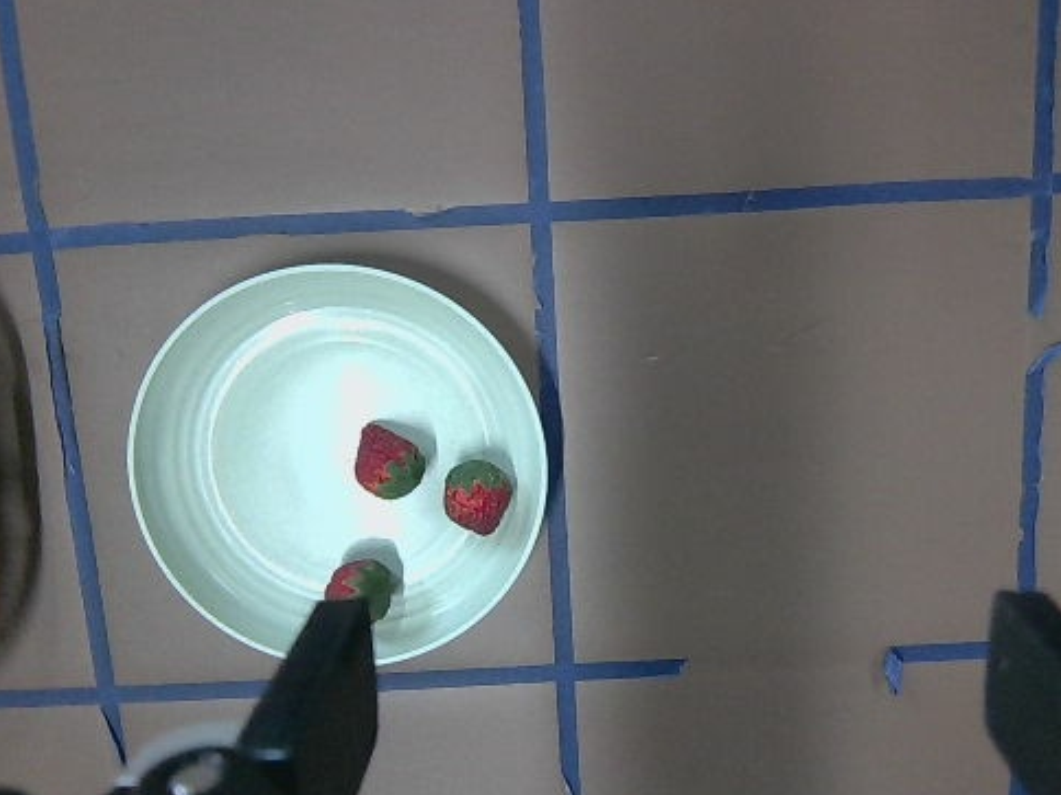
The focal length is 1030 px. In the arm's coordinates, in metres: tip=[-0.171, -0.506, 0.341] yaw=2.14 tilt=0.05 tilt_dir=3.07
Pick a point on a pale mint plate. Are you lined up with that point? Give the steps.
Pale mint plate: at (259, 395)
Where the gripper would land: (625, 331)
Error right in the image ≈ -0.177 m
Error up in the image ≈ -0.027 m
Image right, in the arm's axes = (cos(yaw), sin(yaw)) = (cos(2.14), sin(2.14)) = (-0.539, 0.842)
Image up, in the arm's axes = (-sin(yaw), cos(yaw)) = (-0.842, -0.539)
Move = error right · image right + error up · image up = -0.177 · (-0.539, 0.842) + (-0.027) · (-0.842, -0.539) = (0.118, -0.134) m
New position = tip + move = (-0.171, -0.506) + (0.118, -0.134) = (-0.053, -0.640) m
Length of the move = √(0.118² + (-0.134)²) = 0.179 m
Lined up (within 0.02 m)? 0.179 ≥ 0.02, so no
